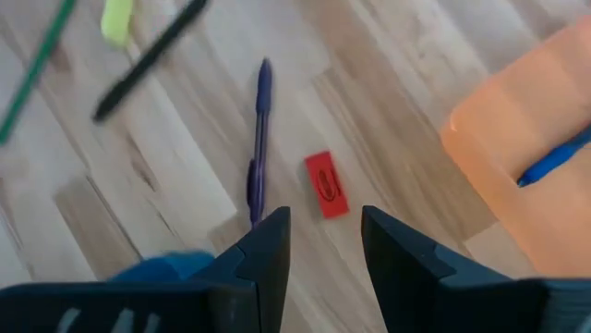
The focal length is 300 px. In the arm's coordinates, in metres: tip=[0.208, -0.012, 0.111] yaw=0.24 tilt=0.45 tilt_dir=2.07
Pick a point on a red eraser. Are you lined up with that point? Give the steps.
Red eraser: pixel (326, 185)
Spot straight below the gripper: (334, 203)
Error right in the image ≈ -0.006 m
Error up in the image ≈ 0.014 m
Image right, in the arm's axes = (cos(yaw), sin(yaw)) = (cos(0.24), sin(0.24)) = (0.971, 0.238)
Image up, in the arm's axes = (-sin(yaw), cos(yaw)) = (-0.238, 0.971)
Move = error right × image right + error up × image up = -0.006 × (0.971, 0.238) + 0.014 × (-0.238, 0.971) = (-0.009, 0.012) m
New position = tip + move = (0.208, -0.012) + (-0.009, 0.012) = (0.199, 0.000) m
Distance to move = √((-0.009)² + 0.012²) = 0.015 m
Lined up (within 0.02 m)? 0.015 < 0.02, so yes
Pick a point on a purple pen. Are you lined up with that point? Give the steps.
Purple pen: pixel (259, 139)
Spot straight below the gripper: (334, 203)
Error right in the image ≈ -0.059 m
Error up in the image ≈ 0.050 m
Image right, in the arm's axes = (cos(yaw), sin(yaw)) = (cos(0.24), sin(0.24)) = (0.971, 0.238)
Image up, in the arm's axes = (-sin(yaw), cos(yaw)) = (-0.238, 0.971)
Move = error right × image right + error up × image up = -0.059 × (0.971, 0.238) + 0.050 × (-0.238, 0.971) = (-0.069, 0.035) m
New position = tip + move = (0.208, -0.012) + (-0.069, 0.035) = (0.139, 0.023) m
Distance to move = √((-0.069)² + 0.035²) = 0.077 m
Lined up (within 0.02 m)? 0.077 ≥ 0.02, so no
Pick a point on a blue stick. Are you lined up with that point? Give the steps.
Blue stick: pixel (554, 162)
Spot straight below the gripper: (334, 203)
Error right in the image ≈ 0.157 m
Error up in the image ≈ 0.031 m
Image right, in the arm's axes = (cos(yaw), sin(yaw)) = (cos(0.24), sin(0.24)) = (0.971, 0.238)
Image up, in the arm's axes = (-sin(yaw), cos(yaw)) = (-0.238, 0.971)
Move = error right × image right + error up × image up = 0.157 × (0.971, 0.238) + 0.031 × (-0.238, 0.971) = (0.145, 0.067) m
New position = tip + move = (0.208, -0.012) + (0.145, 0.067) = (0.353, 0.055) m
Distance to move = √(0.145² + 0.067²) = 0.160 m
Lined up (within 0.02 m)? 0.160 ≥ 0.02, so no
